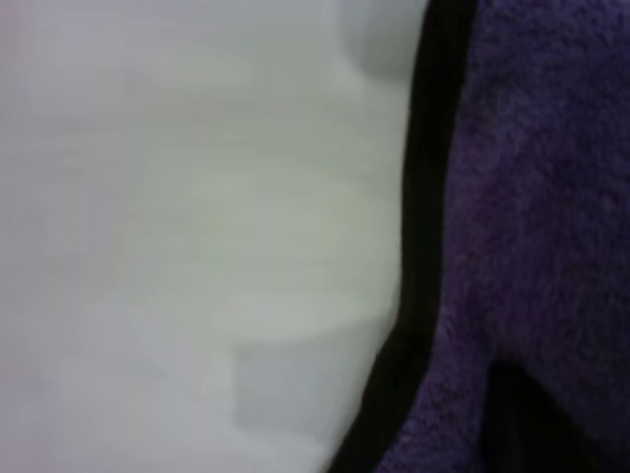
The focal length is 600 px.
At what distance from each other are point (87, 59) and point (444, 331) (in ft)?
0.298

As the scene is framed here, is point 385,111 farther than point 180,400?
No

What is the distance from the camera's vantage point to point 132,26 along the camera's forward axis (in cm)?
11.7

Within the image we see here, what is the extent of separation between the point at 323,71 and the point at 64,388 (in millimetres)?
94

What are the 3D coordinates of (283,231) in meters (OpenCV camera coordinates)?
(-0.005, -0.002, 0.121)

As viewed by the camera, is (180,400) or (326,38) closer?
(326,38)

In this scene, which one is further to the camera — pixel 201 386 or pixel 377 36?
pixel 201 386

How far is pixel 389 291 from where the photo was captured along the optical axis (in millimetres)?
125

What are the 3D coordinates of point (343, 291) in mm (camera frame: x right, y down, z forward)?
(7, 10, 124)

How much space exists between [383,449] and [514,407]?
0.038 meters

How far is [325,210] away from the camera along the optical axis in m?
0.119

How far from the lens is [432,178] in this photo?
12.2 cm

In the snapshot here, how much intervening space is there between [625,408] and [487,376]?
0.081ft

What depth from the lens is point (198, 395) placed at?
0.134 meters

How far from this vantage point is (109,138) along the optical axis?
0.123m

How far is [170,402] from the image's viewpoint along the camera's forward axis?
0.454 feet

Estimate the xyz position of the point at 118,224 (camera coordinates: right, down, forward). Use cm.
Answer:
(-4.1, -0.4, 12.8)

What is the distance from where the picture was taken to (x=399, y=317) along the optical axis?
12.7cm

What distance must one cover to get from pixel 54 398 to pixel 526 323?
0.108 meters

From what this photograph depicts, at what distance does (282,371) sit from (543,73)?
0.262ft

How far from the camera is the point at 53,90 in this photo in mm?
120
